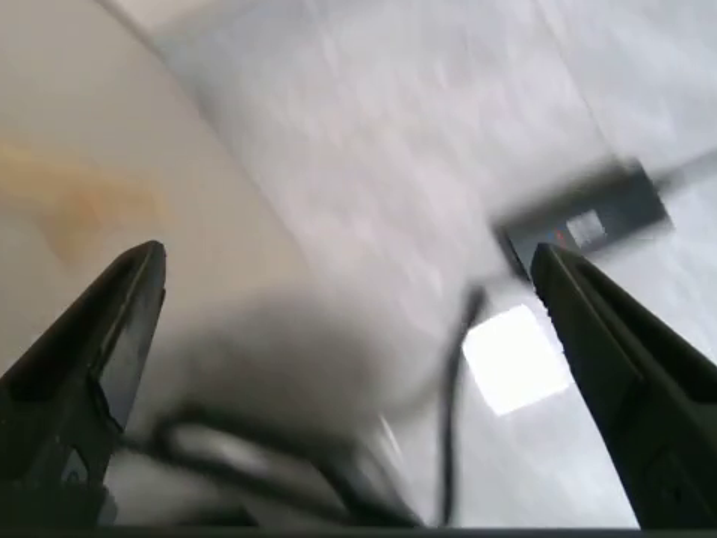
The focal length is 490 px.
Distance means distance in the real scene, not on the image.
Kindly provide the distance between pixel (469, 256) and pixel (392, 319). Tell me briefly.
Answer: ~13.8 centimetres
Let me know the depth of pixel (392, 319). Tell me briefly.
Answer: Depth: 70.0 centimetres.
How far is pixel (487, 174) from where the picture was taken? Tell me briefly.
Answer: I'd estimate 67.0 centimetres.
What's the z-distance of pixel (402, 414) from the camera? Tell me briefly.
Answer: Roughly 71.2 centimetres.
